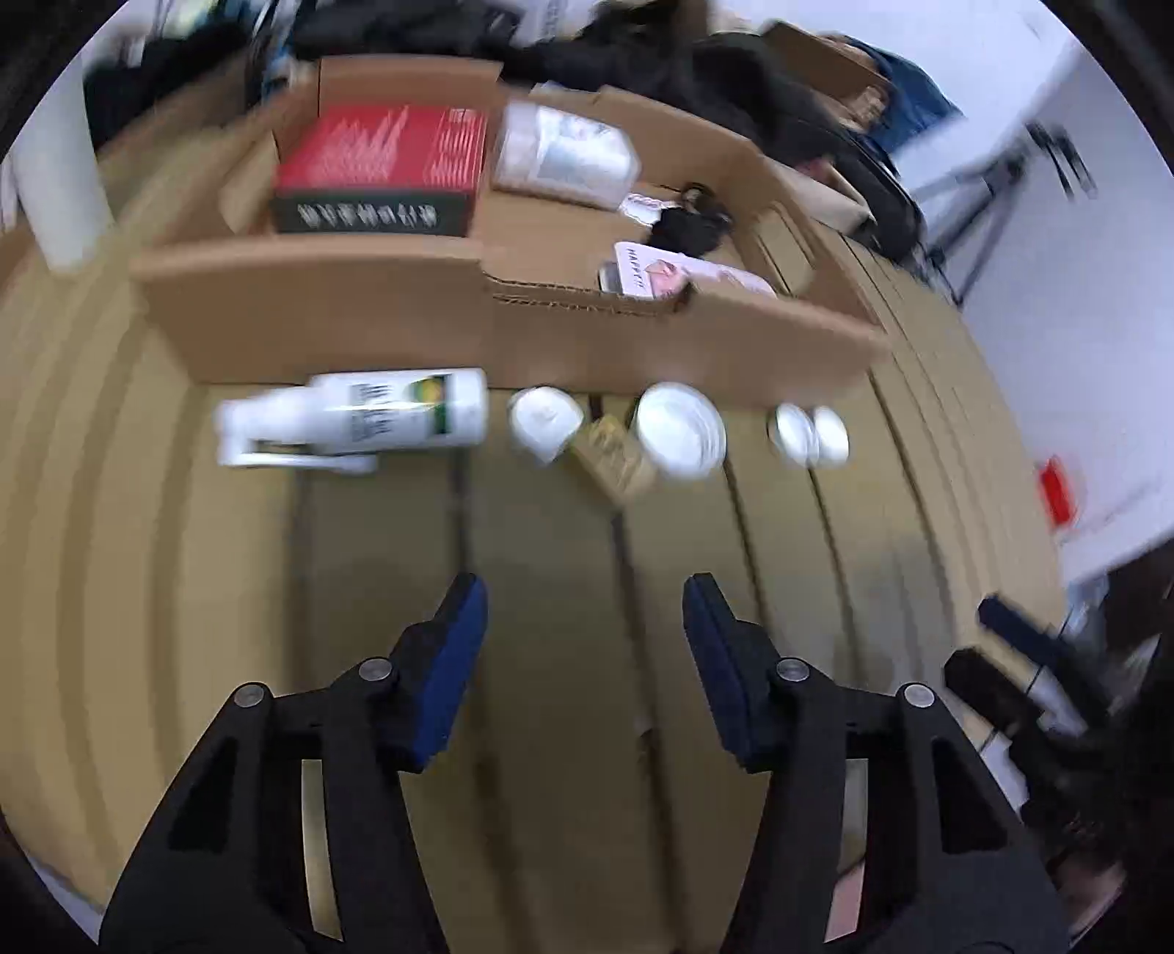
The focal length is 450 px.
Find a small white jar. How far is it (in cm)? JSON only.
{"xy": [547, 425], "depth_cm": 16.7}
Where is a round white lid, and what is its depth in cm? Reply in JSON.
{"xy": [680, 436], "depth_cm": 17.4}
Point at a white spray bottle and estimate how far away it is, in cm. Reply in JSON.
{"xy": [366, 422], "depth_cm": 13.0}
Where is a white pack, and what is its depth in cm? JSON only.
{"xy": [560, 153], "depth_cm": 20.6}
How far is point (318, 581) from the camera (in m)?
0.126
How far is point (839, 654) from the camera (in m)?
0.175
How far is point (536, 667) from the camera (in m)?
0.138
